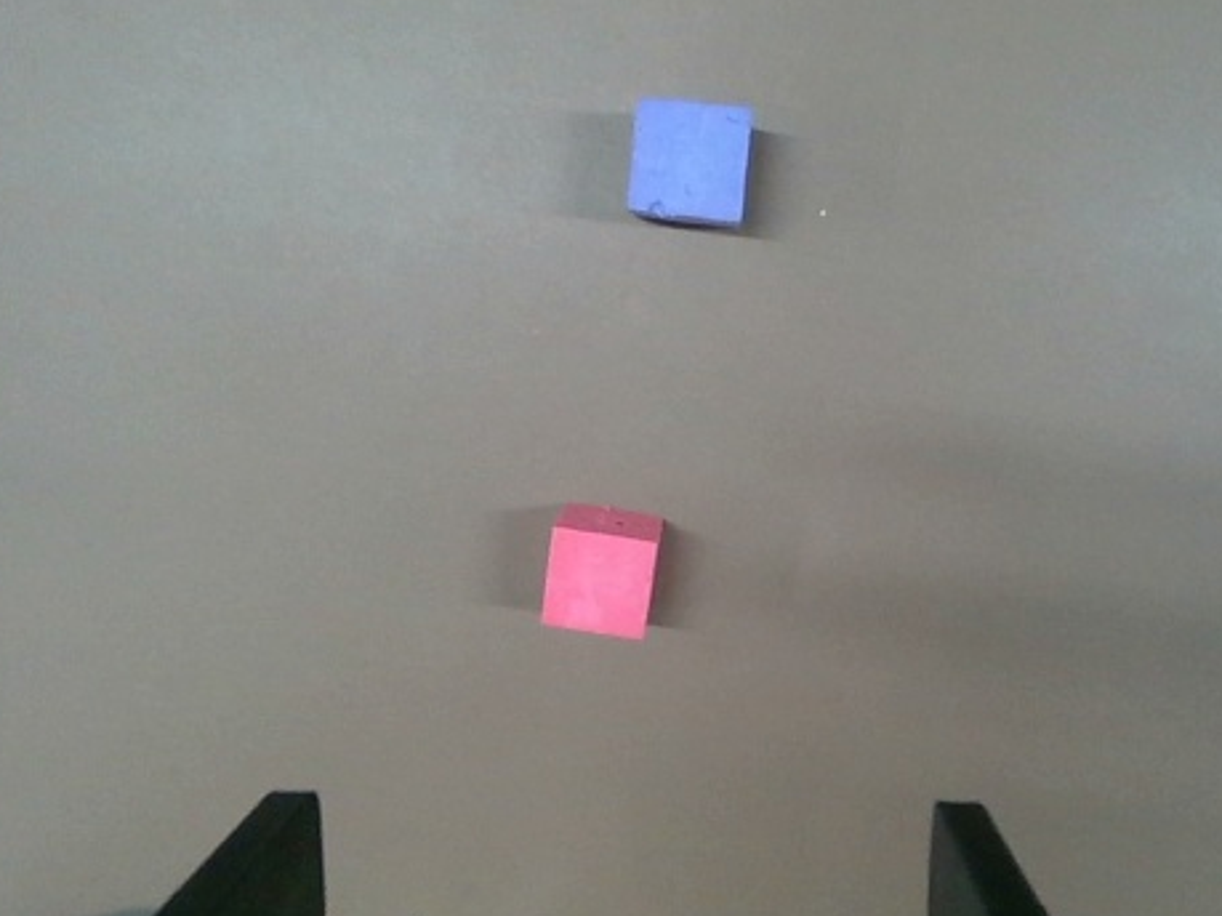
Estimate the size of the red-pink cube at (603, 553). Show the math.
Actual span ≈ 7.4 cm
Opposite edges: (591, 633), (610, 509)
Span in pixels = √((610 - 591)² + (633 - 509)²) = 125 px
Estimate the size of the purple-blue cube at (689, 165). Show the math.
Actual span ≈ 6.3 cm
Opposite edges: (684, 223), (696, 101)
Span in pixels = √((696 - 684)² + (223 - 101)²) = 123 px
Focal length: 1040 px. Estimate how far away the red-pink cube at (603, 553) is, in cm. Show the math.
Distance from the camera = focal length × actual span / span in pixels = 1040 × 7.4 / 125 = 61.6 cm
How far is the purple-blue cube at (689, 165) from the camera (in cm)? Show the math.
Distance from the camera = focal length × actual span / span in pixels = 1040 × 6.3 / 123 = 53.3 cm
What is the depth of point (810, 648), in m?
0.652
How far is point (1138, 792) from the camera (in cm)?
66.6
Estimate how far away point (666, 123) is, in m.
0.543
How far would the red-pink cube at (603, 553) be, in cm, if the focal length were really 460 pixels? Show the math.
Distance from the camera = focal length × actual span / span in pixels = 460 × 7.4 / 125 = 27.2 cm
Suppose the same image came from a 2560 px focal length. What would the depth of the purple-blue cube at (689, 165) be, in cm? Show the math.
Distance from the camera = focal length × actual span / span in pixels = 2560 × 6.3 / 123 = 131.1 cm
